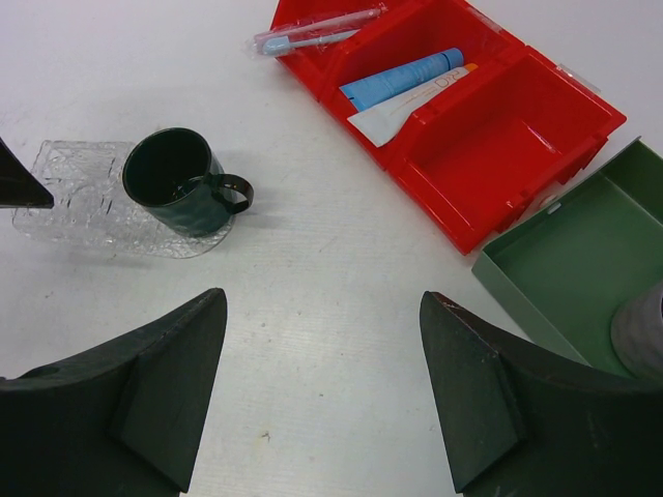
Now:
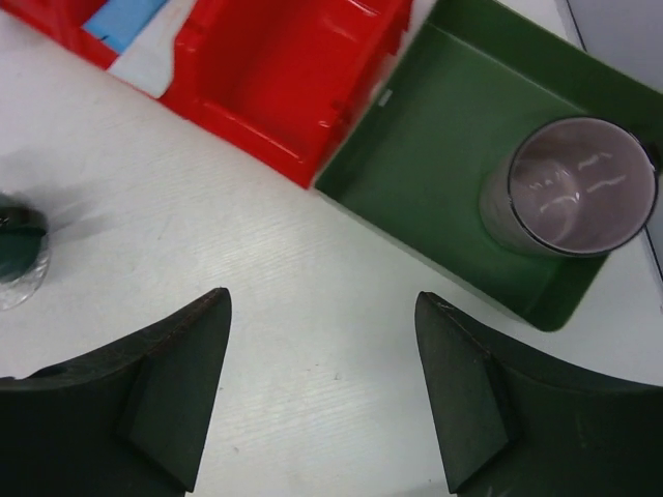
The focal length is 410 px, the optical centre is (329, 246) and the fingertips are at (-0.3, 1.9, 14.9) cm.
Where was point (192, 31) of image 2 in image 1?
[428, 111]
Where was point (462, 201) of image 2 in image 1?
[595, 317]
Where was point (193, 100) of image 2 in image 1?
[402, 158]
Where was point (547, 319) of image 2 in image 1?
out of view
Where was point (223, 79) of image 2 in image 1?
[426, 153]
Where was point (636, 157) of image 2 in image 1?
out of view
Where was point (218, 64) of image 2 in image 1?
[430, 141]
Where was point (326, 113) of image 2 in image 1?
[514, 197]
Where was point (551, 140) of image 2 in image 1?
out of view
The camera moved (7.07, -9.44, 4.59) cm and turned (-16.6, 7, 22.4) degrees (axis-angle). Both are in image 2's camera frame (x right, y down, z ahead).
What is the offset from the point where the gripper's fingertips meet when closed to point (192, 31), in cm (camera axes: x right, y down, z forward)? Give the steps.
Same point in image 1: (428, 111)
Lens distortion: small
Corrected for the turn = (428, 111) rotated by (16.6, -7, -22.4) degrees = (297, -57)
Parallax in x = 297 − 192 = 105 px
Pixels from centre = 297 − 329 = -32 px
Depth = (focal length × move right − pixels from centre × move ahead) ÷ parallax = (410 × 7.07 − (-32) × 4.59) ÷ 105 = (2898.7 − (-146.88)) ÷ 105 = 3045.58 ÷ 105 = 29.0 cm
Right of the camera ≈ -9.8 cm
Down from the camera ≈ -15.5 cm
Offset = (right, down, depth) − fingertips = (-9.8, -15.5, 29.0) − (-0.3, 1.9, 14.9) = (-9.5, -17.4, 14.1) cm
Between the fingers? no
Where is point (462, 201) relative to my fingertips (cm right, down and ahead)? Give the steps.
Same point in image 1: (595, 317)
Lens distortion: small
Corrected for the turn = (595, 317) rotated by (16.6, -7, -22.4) degrees = (519, 106)
Parallax in y = 106 − 201 = -95 px
Pixels from centre = 106 − 246 = -140 px
Depth = (focal length × move down − pixels from centre × move ahead) ÷ parallax = (410 × (-9.44) − (-140) × 4.59) ÷ (-95) = (-3870.4 − (-642.6)) ÷ (-95) = -3227.8 ÷ (-95) = 34.0 cm
Right of the camera = (x − centre x) × depth ÷ focal length = (462 − 329) × 34.0 ÷ 410 = 11.0 cm
Down from the camera = (y − centre y) × depth ÷ focal length = (201 − 246) × 34.0 ÷ 410 = -3.7 cm
Offset = (right, down, depth) − fingertips = (11.0, -3.7, 34.0) − (-0.3, 1.9, 14.9) = (11.3, -5.6, 19.1) cm
Between the fingers? no
